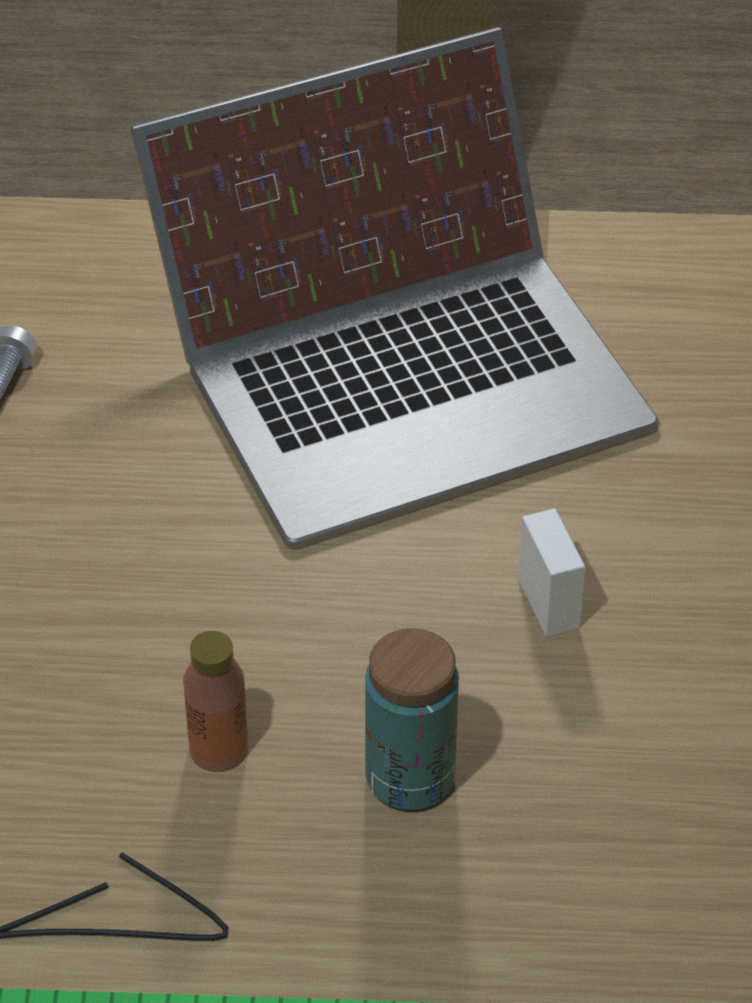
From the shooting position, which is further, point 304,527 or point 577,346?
point 577,346

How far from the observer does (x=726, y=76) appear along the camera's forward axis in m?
3.857

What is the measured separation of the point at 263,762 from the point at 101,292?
523mm

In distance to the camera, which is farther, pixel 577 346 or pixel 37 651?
pixel 577 346

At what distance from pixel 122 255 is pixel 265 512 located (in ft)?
1.086

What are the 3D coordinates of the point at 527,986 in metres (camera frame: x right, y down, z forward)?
(0.102, 0.328, 1.696)

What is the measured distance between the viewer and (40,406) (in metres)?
2.066

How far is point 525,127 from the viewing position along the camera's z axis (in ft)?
12.381

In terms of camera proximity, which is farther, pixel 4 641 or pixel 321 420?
pixel 321 420

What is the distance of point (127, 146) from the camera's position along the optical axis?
147.37 inches

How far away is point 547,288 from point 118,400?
0.379 metres

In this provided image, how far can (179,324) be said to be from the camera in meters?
2.072

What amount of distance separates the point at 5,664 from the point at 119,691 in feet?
0.299

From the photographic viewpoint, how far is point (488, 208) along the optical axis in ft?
7.029

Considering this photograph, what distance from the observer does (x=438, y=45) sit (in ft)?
6.859

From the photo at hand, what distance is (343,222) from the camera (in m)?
2.100

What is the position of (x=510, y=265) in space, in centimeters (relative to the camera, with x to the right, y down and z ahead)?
(11.6, -20.3, 216.4)
